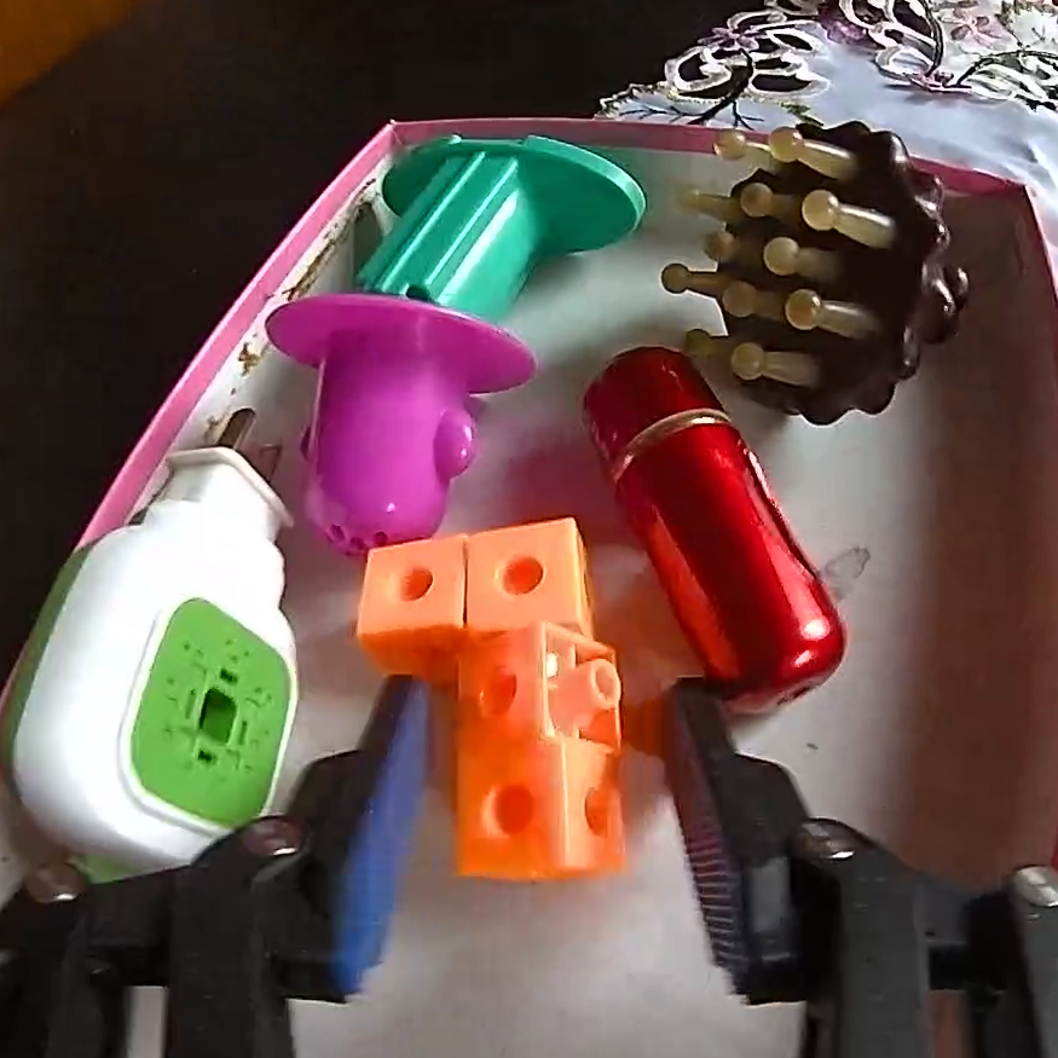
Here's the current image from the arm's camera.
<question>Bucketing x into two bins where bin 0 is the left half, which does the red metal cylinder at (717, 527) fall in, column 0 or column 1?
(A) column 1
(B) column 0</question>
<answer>A</answer>
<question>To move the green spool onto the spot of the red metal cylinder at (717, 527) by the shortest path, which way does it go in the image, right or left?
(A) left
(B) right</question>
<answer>B</answer>
